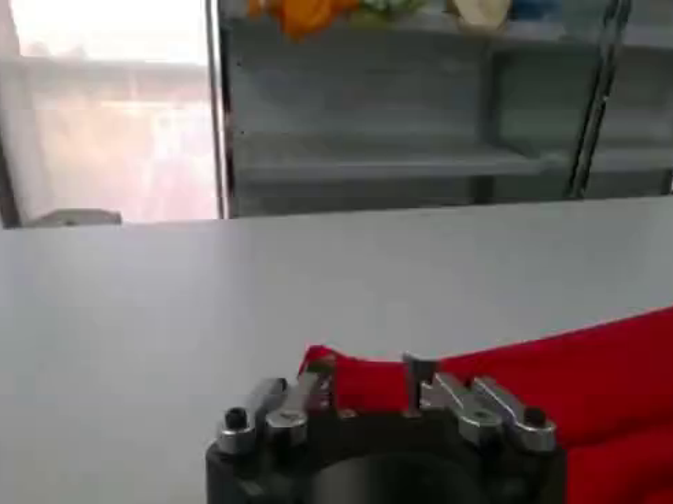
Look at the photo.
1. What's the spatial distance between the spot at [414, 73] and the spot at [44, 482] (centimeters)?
150.0 cm
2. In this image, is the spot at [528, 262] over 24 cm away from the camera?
Yes
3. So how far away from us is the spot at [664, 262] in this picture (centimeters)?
Its depth is about 51.2 cm.
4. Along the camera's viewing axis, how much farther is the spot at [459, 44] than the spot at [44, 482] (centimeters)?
126.9 cm behind.
